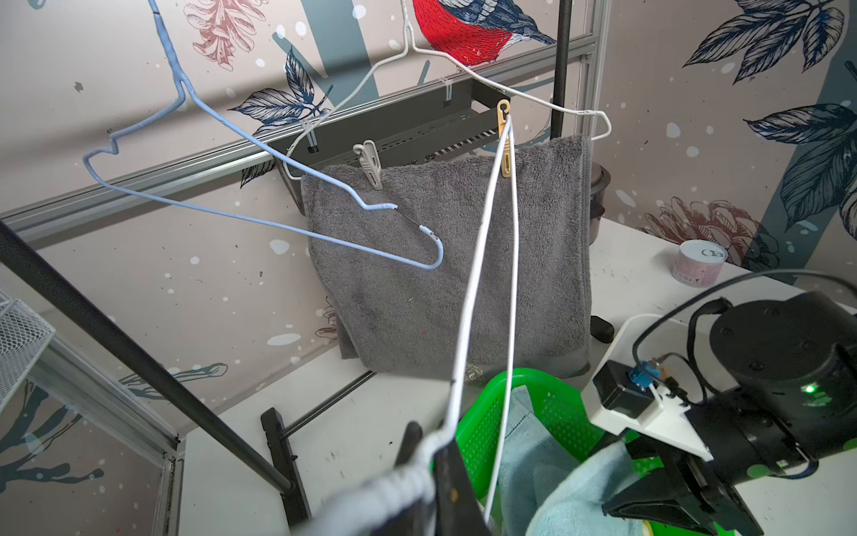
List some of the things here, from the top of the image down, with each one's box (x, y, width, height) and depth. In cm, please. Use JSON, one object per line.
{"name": "black metal clothes rack", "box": [0, 0, 606, 524], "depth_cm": 60.2}
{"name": "gray towel", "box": [302, 136, 289, 241], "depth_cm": 48.6}
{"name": "white clothespin", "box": [353, 140, 30, 50], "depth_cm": 35.3}
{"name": "pink tape roll", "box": [672, 240, 55, 48], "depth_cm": 60.2}
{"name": "green plastic basket", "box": [456, 368, 241, 168], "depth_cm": 42.2}

